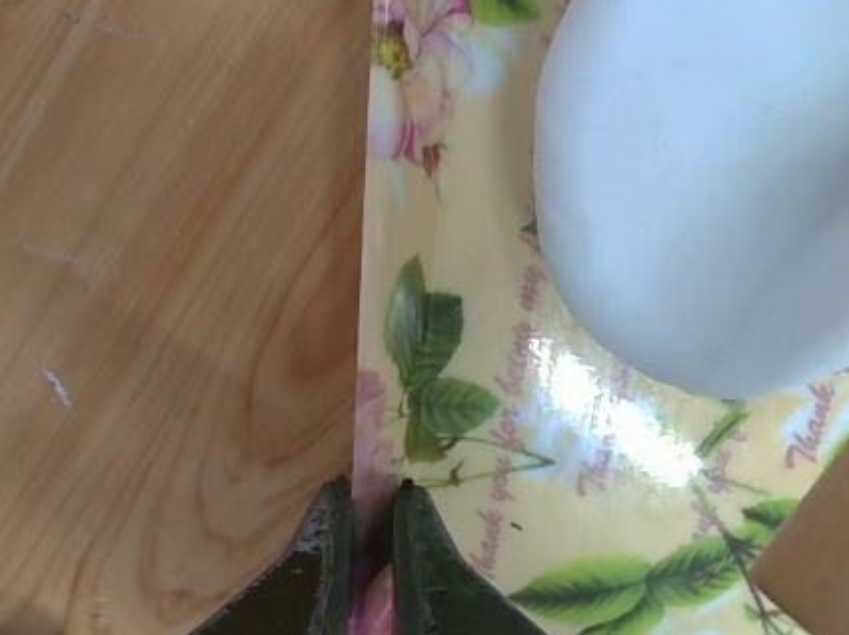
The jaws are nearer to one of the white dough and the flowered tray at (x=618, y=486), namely the flowered tray.
